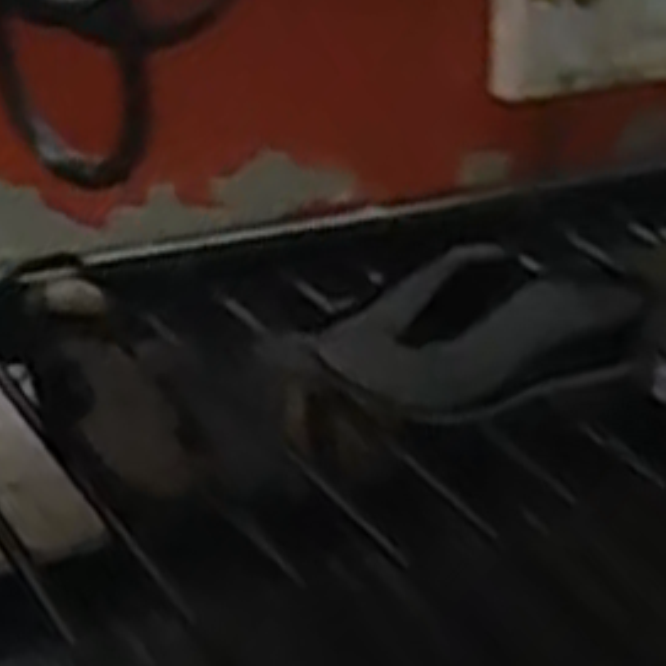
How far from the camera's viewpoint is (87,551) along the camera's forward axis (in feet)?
4.066

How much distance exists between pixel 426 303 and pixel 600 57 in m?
0.904

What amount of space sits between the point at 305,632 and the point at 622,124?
2.278 ft

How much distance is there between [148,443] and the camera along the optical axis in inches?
40.40

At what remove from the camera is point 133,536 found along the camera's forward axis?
1.011 meters

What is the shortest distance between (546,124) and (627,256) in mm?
1139

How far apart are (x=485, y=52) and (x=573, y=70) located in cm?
1.5

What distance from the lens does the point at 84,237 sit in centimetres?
26.5

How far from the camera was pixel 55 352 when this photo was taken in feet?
3.585

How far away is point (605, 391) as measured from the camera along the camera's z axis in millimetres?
1132

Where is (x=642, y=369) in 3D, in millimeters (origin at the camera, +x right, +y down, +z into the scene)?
(215, 25, 1141)

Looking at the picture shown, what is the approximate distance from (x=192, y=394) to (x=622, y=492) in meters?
0.316

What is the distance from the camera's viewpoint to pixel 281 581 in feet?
3.206

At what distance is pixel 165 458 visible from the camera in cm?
101.8

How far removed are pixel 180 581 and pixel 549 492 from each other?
0.272 meters

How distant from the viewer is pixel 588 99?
294 millimetres

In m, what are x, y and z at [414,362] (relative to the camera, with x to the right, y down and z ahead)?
(0.057, 0.021, 1.160)

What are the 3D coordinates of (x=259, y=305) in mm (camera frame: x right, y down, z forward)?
(-59, -21, 1358)
